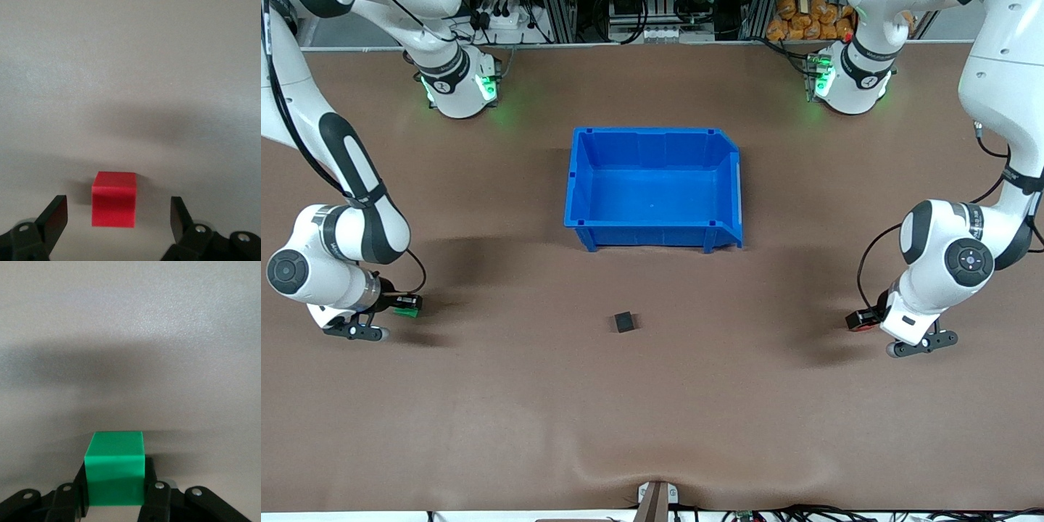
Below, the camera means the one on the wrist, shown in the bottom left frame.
The z-distance from the camera to the point at (253, 292) is thirteen centimetres.
The 3D distance between the point at (157, 390) and the green cube @ (115, 467) comes to six centimetres.
From the point at (27, 413) to the point at (221, 385) it is thirteen centimetres.
The actual distance between the point at (76, 484) and the point at (231, 312) is close to fourteen centimetres.
The estimated depth of the green cube @ (115, 467) from the camera is twelve centimetres.
